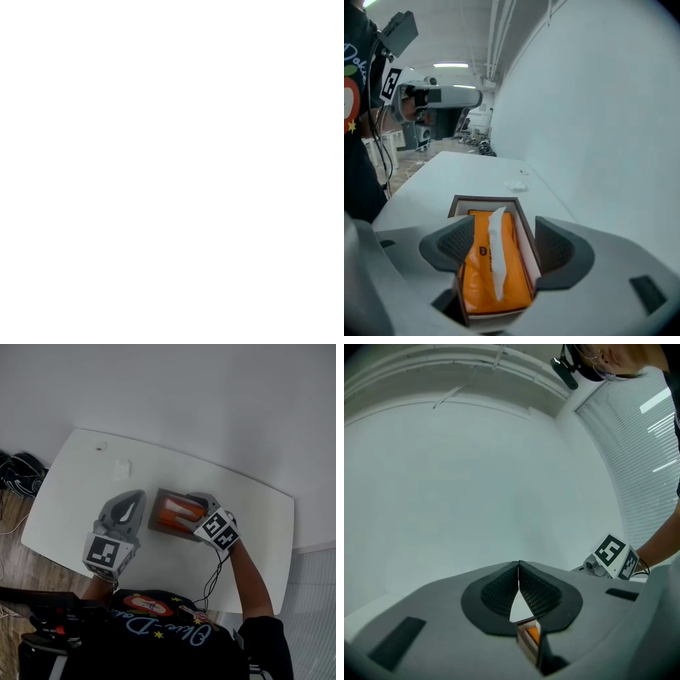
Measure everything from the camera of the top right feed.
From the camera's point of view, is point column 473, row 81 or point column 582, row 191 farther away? point column 473, row 81
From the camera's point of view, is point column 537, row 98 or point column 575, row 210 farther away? point column 537, row 98
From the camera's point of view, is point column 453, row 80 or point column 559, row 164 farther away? point column 453, row 80
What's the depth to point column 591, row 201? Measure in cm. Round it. 25
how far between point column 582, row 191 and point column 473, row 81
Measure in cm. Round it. 704
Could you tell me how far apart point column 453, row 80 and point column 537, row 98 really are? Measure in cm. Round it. 691
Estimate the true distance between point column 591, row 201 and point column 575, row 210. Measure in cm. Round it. 7
